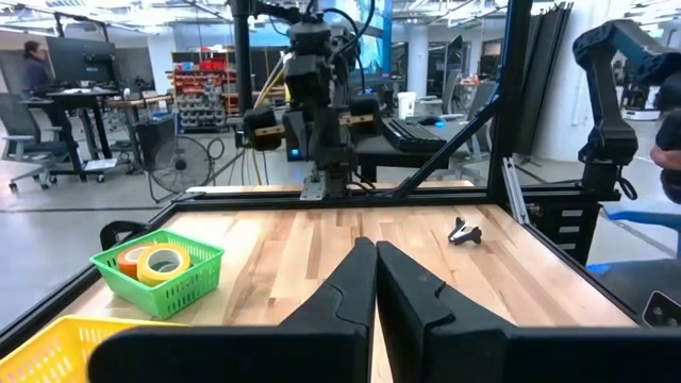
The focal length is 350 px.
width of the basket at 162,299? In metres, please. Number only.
0.152

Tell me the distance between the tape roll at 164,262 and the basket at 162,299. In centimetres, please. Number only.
6.7

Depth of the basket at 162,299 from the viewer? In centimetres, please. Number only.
40.3

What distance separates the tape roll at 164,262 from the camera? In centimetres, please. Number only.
45.6

